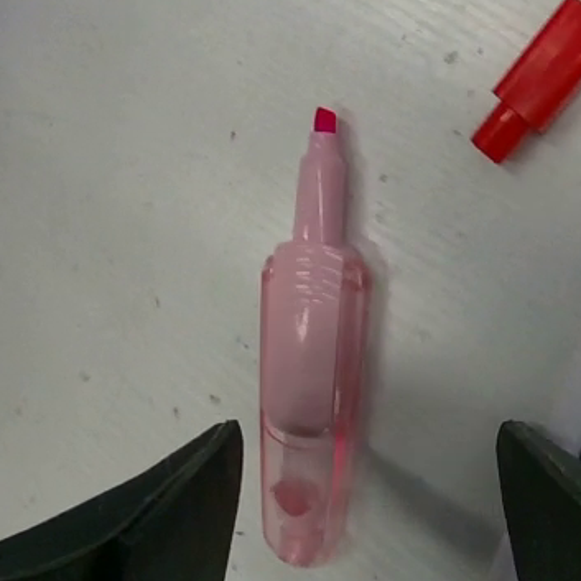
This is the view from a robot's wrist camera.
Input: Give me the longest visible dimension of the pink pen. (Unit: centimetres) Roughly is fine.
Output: At full length, the pink pen measures close to 12 cm.
